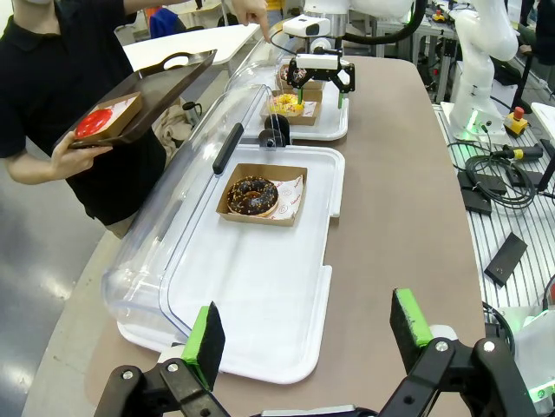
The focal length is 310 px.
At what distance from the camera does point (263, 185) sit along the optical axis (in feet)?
1.89

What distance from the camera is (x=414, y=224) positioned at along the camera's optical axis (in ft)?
1.70

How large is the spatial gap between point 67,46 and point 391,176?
728 millimetres

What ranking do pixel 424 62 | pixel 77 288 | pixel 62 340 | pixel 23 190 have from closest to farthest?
pixel 62 340, pixel 77 288, pixel 23 190, pixel 424 62

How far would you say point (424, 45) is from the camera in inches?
99.98

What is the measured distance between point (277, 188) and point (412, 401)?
0.53m

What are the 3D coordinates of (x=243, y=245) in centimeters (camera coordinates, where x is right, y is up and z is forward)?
(-5.6, -5.5, 52.2)

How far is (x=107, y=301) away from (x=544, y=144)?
1347 mm

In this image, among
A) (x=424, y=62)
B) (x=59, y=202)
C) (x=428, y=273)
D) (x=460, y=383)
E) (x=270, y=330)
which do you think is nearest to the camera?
(x=460, y=383)

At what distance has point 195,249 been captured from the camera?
1.723 ft

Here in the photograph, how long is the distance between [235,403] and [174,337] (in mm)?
132

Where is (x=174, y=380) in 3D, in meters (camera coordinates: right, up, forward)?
(-0.032, -0.052, 0.085)

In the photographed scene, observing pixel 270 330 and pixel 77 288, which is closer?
pixel 270 330

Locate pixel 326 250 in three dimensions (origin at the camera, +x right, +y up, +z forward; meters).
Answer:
(0.080, -0.062, 0.505)

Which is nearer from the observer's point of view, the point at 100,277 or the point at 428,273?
the point at 428,273

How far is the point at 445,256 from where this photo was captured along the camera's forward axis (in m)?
0.47

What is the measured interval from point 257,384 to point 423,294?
0.903ft

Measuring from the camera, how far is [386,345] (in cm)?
39.1

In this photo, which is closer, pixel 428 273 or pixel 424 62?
pixel 428 273

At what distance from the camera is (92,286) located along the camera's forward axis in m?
1.50

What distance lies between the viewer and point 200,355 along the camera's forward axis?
4.04 inches

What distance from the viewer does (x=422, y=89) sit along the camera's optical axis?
83.2 centimetres

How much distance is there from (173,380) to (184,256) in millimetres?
451
